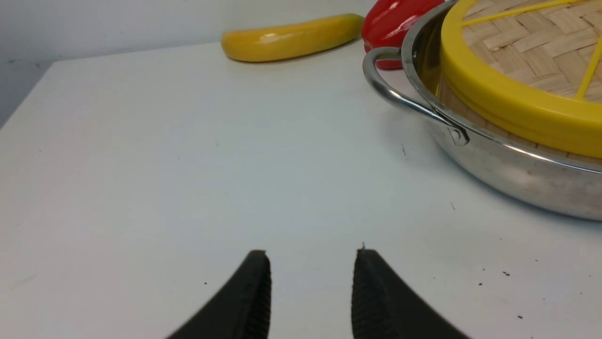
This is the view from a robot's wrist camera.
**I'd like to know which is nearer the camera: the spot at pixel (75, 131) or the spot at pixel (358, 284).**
the spot at pixel (358, 284)

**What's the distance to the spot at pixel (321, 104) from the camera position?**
about 420 millimeters

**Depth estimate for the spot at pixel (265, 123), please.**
about 403 millimeters

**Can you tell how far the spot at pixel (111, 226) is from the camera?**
about 320 millimeters

